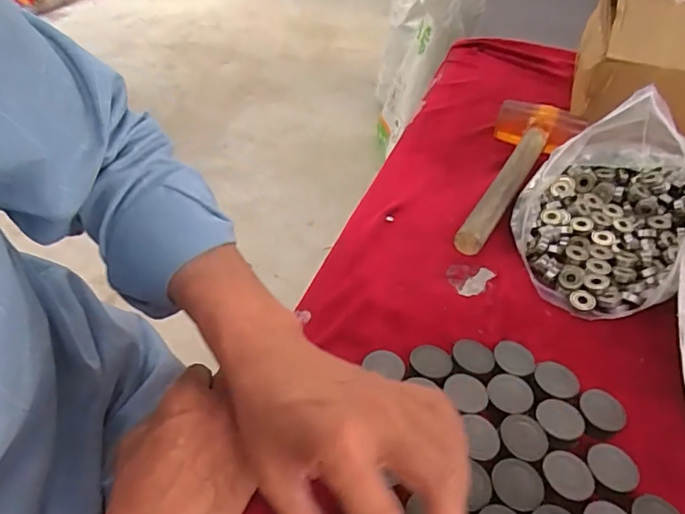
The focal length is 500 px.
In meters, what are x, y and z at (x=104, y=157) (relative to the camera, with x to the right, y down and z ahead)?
(-0.161, -0.067, 0.335)

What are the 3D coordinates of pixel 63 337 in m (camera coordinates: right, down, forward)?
(-0.222, 0.064, 0.396)

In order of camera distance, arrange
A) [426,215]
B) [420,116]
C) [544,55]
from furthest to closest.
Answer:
[544,55] → [420,116] → [426,215]

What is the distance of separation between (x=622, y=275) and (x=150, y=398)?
441mm

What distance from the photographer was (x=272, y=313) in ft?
1.011

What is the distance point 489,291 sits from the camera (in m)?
0.475

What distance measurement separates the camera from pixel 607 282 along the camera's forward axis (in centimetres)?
47.0

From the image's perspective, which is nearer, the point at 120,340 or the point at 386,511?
the point at 386,511

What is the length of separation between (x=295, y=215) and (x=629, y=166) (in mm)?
1176

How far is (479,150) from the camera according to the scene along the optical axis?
26.30 inches

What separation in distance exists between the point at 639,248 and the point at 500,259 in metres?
0.135

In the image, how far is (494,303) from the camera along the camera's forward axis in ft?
1.516

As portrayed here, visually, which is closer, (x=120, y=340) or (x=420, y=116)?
(x=120, y=340)

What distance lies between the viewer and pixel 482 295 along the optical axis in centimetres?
47.1

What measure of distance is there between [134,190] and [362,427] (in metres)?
0.228

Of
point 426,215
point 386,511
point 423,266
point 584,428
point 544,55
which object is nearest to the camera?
point 386,511

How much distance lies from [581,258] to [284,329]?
329mm

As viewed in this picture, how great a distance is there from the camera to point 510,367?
1.302 ft

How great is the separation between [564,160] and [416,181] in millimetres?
163

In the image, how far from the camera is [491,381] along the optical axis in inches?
15.25

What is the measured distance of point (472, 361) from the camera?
39.7cm

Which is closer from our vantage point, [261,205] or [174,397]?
[174,397]

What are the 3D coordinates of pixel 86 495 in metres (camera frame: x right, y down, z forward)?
(-0.186, 0.173, 0.363)
